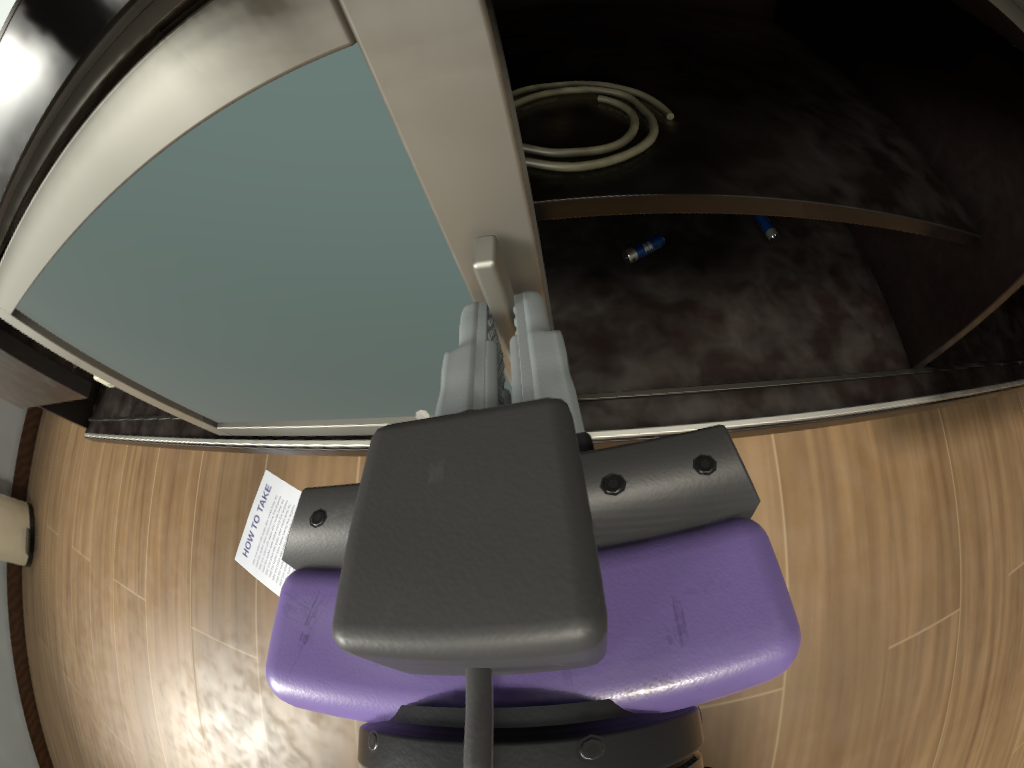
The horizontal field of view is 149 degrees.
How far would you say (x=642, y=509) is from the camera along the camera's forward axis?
0.063m

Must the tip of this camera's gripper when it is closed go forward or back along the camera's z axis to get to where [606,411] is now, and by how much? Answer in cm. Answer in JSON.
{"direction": "forward", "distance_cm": 17.4}

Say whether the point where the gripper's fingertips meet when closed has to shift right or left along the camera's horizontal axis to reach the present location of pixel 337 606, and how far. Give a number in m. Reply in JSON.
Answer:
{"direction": "left", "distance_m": 0.019}

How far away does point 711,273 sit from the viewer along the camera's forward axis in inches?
14.37

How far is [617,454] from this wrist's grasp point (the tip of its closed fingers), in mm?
94

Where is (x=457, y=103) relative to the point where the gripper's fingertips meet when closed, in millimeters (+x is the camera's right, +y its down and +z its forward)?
(-12, -45, -78)

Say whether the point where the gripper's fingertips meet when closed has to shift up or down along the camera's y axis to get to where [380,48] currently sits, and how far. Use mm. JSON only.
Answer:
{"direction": "up", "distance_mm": 52}

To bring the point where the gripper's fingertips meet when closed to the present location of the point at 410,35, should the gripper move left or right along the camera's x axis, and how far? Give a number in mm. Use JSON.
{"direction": "left", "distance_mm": 20}

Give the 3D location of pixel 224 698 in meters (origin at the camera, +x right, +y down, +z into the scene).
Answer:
(-0.435, 0.476, 0.344)

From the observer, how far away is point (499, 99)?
3.05 inches

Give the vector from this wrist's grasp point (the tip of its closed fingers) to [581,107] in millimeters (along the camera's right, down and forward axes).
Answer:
(55, -188, 90)

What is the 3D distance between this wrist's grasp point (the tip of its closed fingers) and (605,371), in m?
0.207

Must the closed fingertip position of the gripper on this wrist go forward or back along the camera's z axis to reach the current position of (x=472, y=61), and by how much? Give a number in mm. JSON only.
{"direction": "back", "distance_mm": 89}

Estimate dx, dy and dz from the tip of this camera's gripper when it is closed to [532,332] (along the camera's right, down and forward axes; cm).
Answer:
(0.8, 0.7, -3.3)

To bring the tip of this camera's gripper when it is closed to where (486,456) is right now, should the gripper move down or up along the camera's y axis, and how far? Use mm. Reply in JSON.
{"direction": "down", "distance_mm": 33}

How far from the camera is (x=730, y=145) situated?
21.0cm

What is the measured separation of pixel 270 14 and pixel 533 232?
0.334ft

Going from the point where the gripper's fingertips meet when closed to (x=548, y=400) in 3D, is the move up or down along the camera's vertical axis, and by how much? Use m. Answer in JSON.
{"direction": "down", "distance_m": 0.025}

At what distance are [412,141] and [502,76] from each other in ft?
0.097
